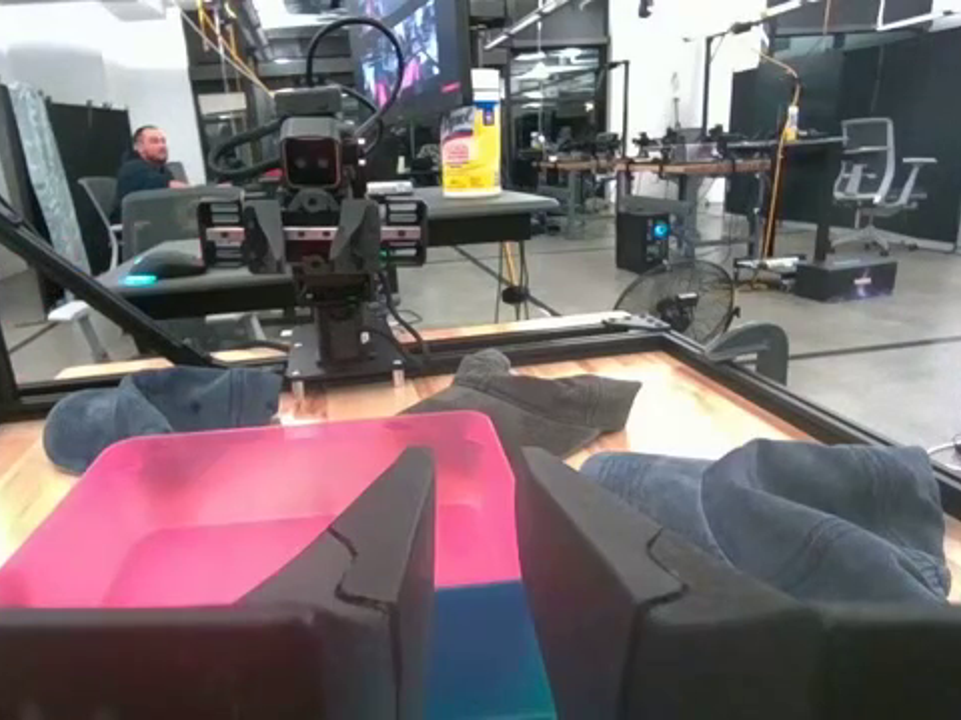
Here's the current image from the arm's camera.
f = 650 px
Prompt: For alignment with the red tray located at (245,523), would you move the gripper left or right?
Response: Left

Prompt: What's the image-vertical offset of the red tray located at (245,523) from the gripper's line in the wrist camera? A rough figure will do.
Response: 212 mm down

